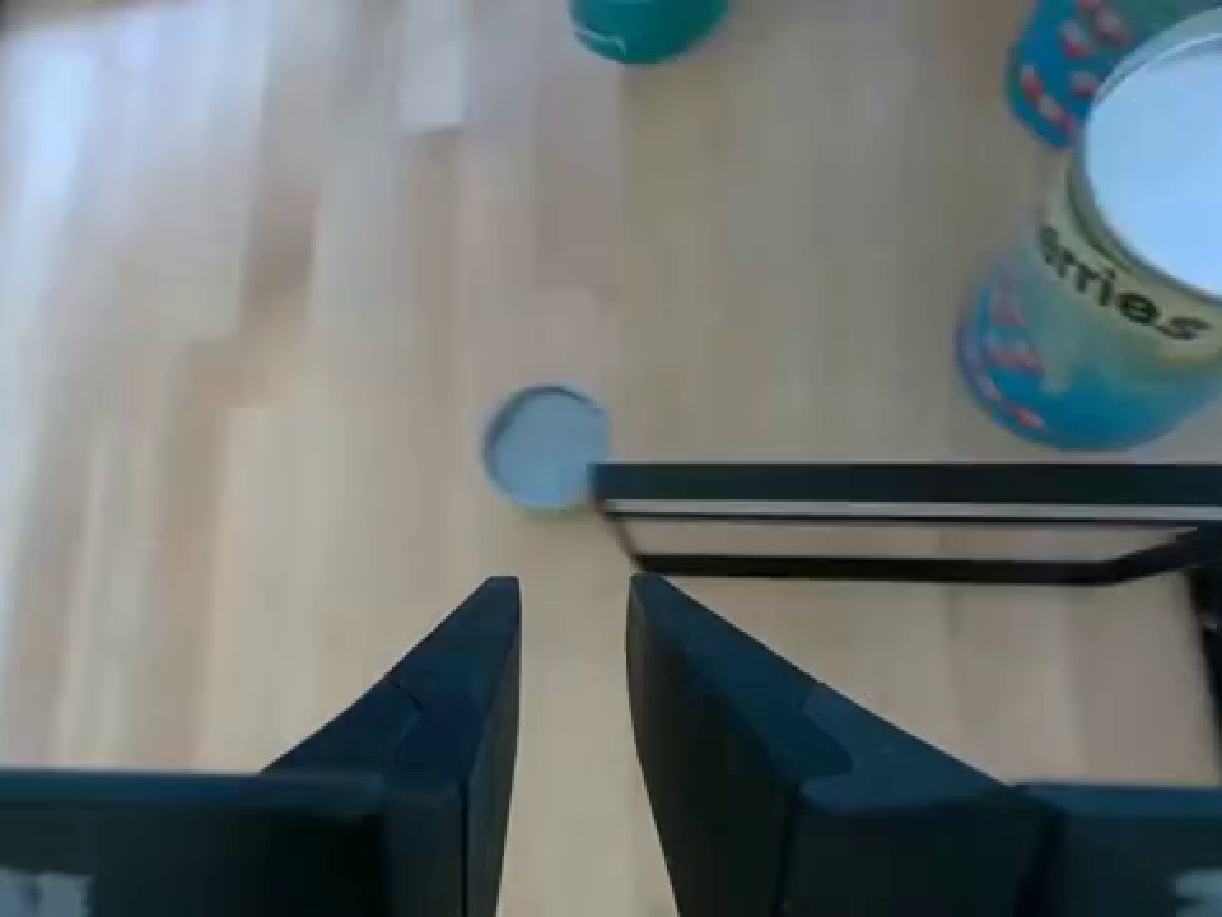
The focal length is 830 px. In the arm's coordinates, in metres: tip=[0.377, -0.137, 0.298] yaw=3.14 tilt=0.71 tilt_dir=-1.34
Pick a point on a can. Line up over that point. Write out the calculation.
Can: pixel (1131, 314)
Going straight down, the gripper lands at: (641, 716)
Gap right in the picture ≈ 0.117 m
Gap up in the picture ≈ 0.070 m
Picture right, in the arm's axes = (cos(yaw), sin(yaw)) = (cos(3.14), sin(3.14)) = (-1.000, 0.002)
Picture up, in the arm's axes = (-sin(yaw), cos(yaw)) = (-0.002, -1.000)
Move = gap right · picture right + gap up · picture up = 0.117 · (-1.000, 0.002) + 0.070 · (-0.002, -1.000) = (-0.117, -0.070) m
New position = tip + move = (0.377, -0.137) + (-0.117, -0.070) = (0.260, -0.207) m
Length of the move = √((-0.117)² + (-0.070)²) = 0.136 m
Lined up to begin with (within 0.02 m)? 0.136 ≥ 0.02, so no
